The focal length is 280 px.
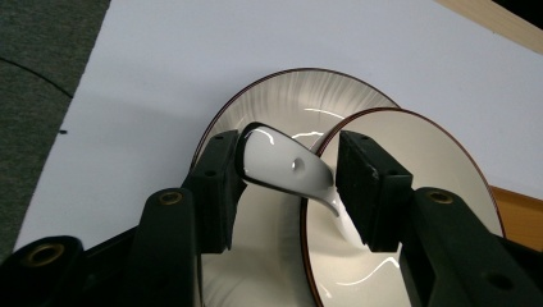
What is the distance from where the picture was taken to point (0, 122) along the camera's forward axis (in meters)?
0.67

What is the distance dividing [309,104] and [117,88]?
0.387 ft

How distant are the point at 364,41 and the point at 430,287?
22.8 cm

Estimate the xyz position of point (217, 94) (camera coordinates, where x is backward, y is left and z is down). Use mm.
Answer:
(-180, 35, -39)

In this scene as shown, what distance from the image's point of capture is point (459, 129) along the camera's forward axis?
267mm

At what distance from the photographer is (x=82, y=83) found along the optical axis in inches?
5.96

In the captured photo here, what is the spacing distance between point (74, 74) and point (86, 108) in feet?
2.58

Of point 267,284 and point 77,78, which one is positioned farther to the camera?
point 77,78

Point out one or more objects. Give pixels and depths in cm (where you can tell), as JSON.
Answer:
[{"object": "matching plate", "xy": [288, 104], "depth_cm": 18.2}, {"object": "white ceramic spoon", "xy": [282, 168], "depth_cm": 9.9}, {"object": "cream bowl", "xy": [415, 168]}]

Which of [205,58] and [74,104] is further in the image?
[205,58]

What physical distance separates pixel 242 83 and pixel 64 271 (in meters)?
0.15

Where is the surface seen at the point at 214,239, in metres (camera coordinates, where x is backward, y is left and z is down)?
(-0.081, 0.017, 0.025)

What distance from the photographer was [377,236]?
8.2cm

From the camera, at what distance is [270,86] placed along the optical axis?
166 mm

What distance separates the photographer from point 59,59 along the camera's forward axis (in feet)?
2.49

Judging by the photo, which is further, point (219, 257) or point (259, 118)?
point (259, 118)

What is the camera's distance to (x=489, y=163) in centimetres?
27.3

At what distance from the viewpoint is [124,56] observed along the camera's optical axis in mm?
164
